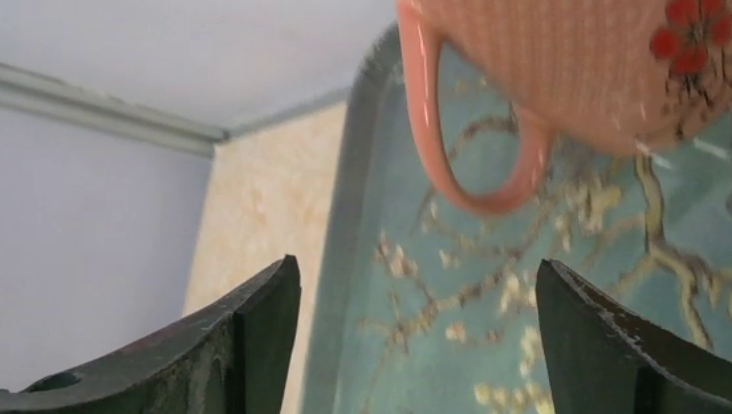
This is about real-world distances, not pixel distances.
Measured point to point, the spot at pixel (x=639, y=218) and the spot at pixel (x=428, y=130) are 78 mm apart.
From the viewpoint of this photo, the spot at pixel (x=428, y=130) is 170 mm away.
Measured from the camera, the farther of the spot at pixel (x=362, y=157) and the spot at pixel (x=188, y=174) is the spot at pixel (x=188, y=174).
